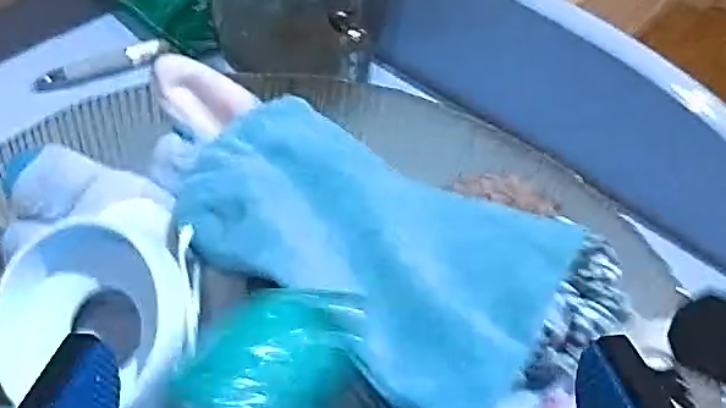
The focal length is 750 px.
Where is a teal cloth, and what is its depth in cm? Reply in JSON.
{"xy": [284, 198], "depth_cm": 23.1}
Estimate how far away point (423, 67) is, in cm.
43.8
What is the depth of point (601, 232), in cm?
27.0
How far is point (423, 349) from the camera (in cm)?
19.3
